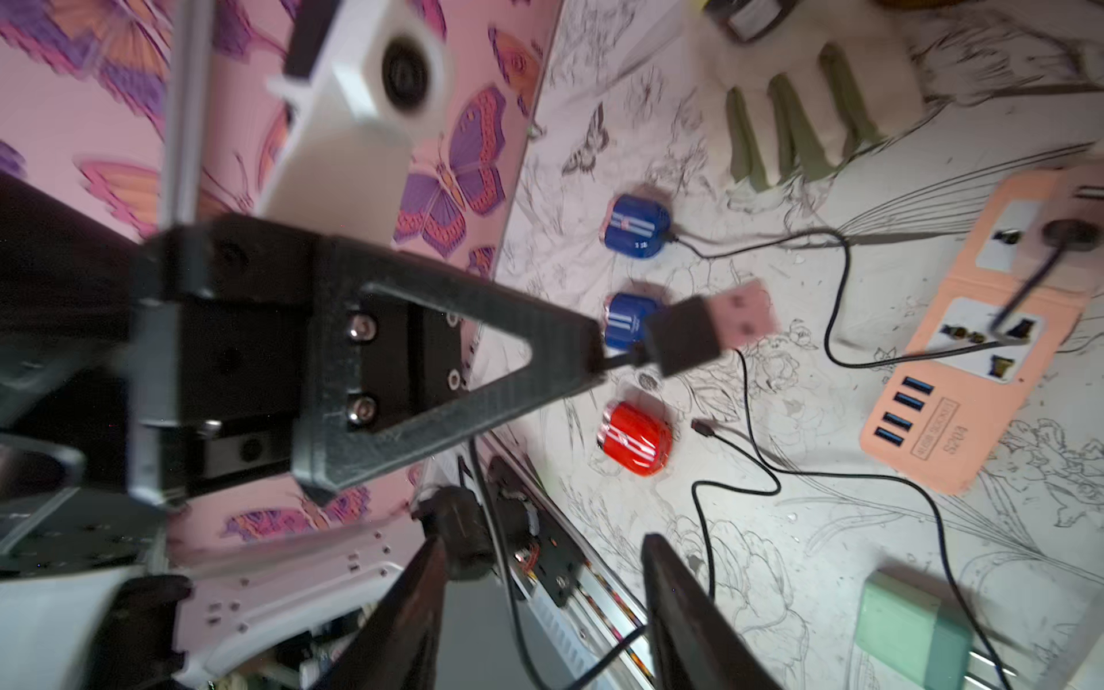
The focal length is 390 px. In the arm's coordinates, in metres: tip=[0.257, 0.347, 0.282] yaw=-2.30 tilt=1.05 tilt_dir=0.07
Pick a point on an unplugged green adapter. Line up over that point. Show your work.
Unplugged green adapter: pixel (914, 633)
Spot straight below the gripper: (844, 474)
Error right in the picture ≈ 0.023 m
Error up in the picture ≈ -0.076 m
Picture right, in the arm's axes = (cos(yaw), sin(yaw)) = (cos(-2.30), sin(-2.30)) = (-0.666, -0.746)
Picture up, in the arm's axes = (-sin(yaw), cos(yaw)) = (0.746, -0.666)
Move = error right × picture right + error up × picture up = 0.023 × (-0.666, -0.746) + (-0.076) × (0.746, -0.666) = (-0.072, 0.033) m
Target = tip + move = (0.257, 0.347) + (-0.072, 0.033) = (0.185, 0.380) m
Length of the move = √((-0.072)² + 0.033²) = 0.079 m
Lined up already (within 0.02 m)? 0.079 ≥ 0.02, so no
